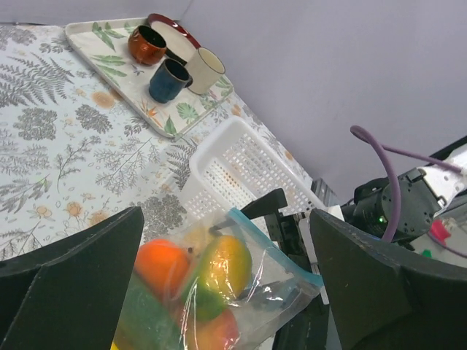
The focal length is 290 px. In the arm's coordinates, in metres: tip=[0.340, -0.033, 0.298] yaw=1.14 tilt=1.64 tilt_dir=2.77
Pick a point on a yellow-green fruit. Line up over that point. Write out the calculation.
Yellow-green fruit: pixel (221, 276)
Going straight down, the gripper lands at: (64, 336)
Gap right in the picture ≈ 0.099 m
Gap up in the picture ≈ 0.043 m
Picture right, in the arm's axes = (cos(yaw), sin(yaw)) = (cos(1.14), sin(1.14)) = (0.418, 0.909)
Picture up, in the arm's axes = (-sin(yaw), cos(yaw)) = (-0.909, 0.418)
Move = gap right × picture right + gap up × picture up = 0.099 × (0.418, 0.909) + 0.043 × (-0.909, 0.418) = (0.002, 0.108) m
Target = tip + move = (0.340, -0.033) + (0.002, 0.108) = (0.342, 0.075) m
Distance to move = √(0.002² + 0.108²) = 0.108 m
Already lined up (within 0.02 m)? 0.108 ≥ 0.02, so no
